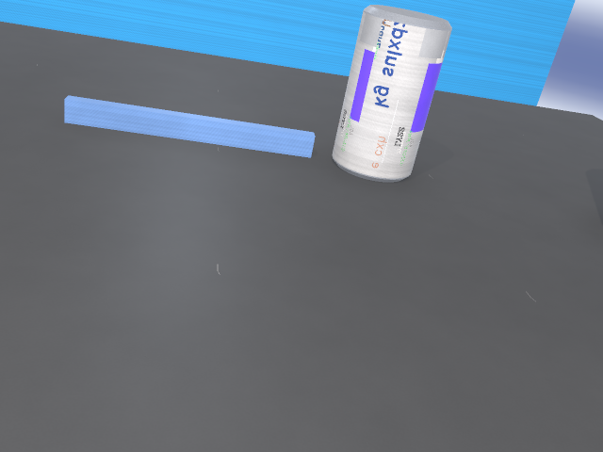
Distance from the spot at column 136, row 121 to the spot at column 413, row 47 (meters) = 0.213 metres
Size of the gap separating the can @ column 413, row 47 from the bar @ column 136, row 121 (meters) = 0.017 metres
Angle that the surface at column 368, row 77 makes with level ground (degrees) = 90°
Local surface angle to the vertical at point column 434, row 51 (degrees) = 0°
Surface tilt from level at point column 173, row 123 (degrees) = 90°
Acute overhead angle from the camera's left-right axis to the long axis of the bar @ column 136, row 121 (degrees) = 5°
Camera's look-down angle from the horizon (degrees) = 26°
